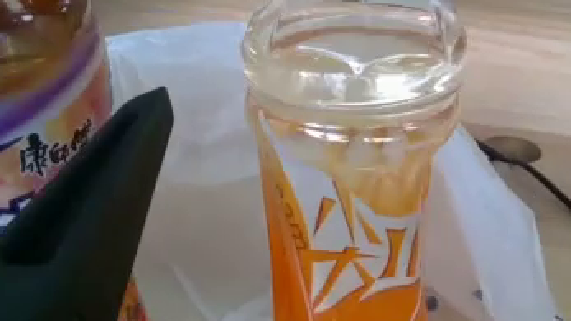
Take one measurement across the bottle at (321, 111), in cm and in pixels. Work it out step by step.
Real span ≈ 5.9 cm
Endpoints: (247, 111), (456, 111)
Span in the image = 456 - 247 = 209 px
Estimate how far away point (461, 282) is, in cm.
26.2
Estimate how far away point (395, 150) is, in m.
0.141
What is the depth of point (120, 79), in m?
0.278
